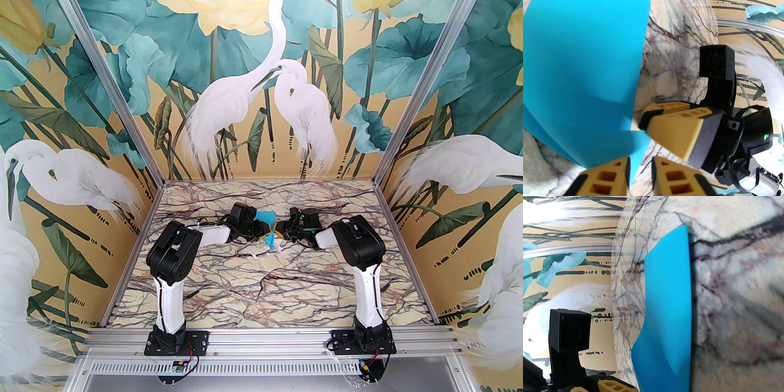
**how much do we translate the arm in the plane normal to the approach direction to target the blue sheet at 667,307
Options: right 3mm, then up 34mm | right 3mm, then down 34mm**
right 3mm, then up 34mm

